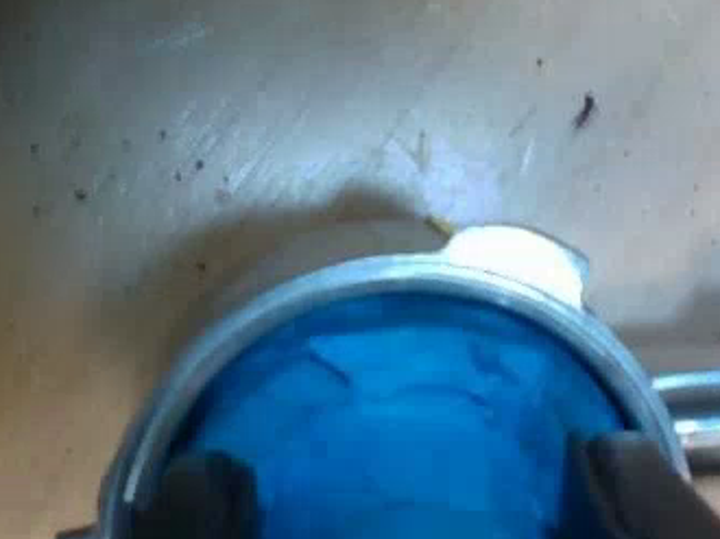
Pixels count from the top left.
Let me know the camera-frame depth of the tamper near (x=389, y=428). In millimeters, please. 110 mm, roughly.
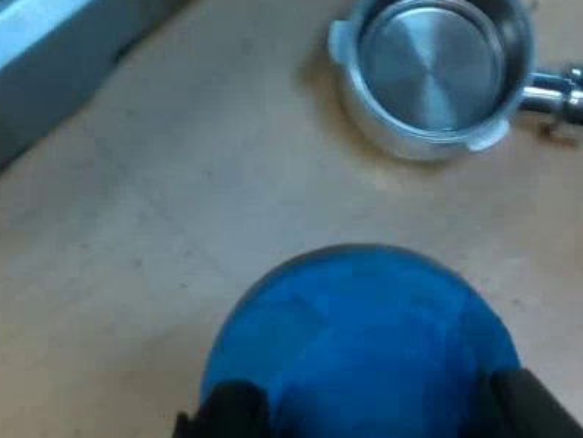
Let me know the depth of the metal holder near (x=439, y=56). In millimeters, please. 301 mm, roughly.
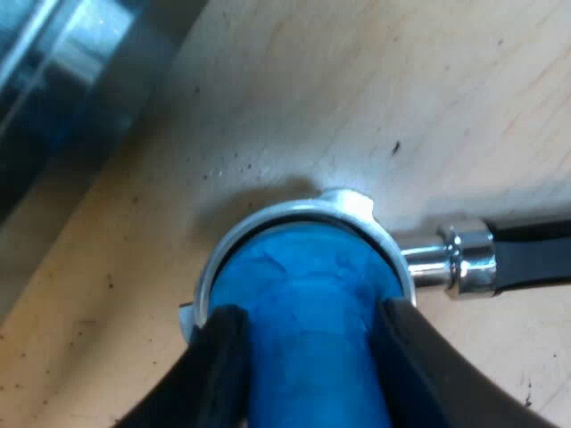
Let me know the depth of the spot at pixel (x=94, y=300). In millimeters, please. 179 mm, roughly.
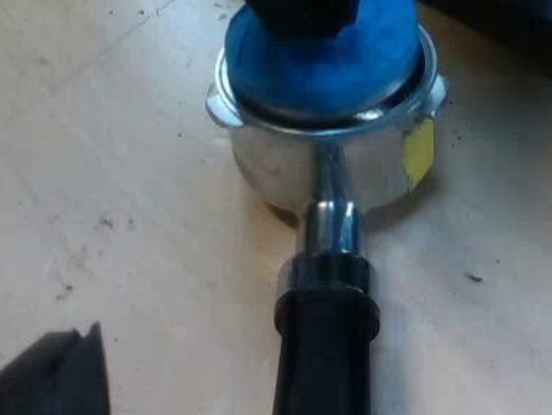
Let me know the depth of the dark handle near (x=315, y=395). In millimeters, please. 190 mm, roughly.
